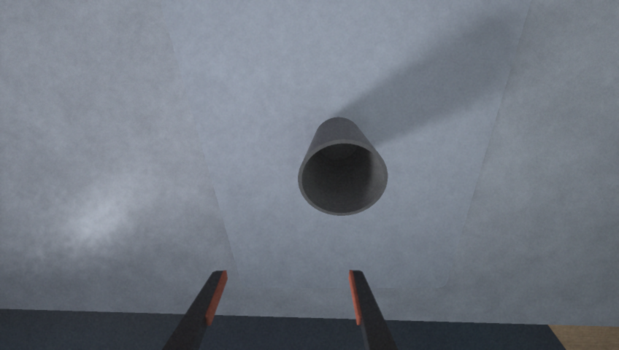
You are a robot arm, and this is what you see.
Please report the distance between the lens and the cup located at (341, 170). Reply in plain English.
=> I'd estimate 10.6 inches.
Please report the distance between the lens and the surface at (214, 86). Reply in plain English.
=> I'd estimate 10.1 inches.
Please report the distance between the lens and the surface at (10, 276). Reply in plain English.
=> I'd estimate 16.7 inches.
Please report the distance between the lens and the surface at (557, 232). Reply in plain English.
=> I'd estimate 12.9 inches.
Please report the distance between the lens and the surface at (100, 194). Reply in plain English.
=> I'd estimate 13.0 inches.
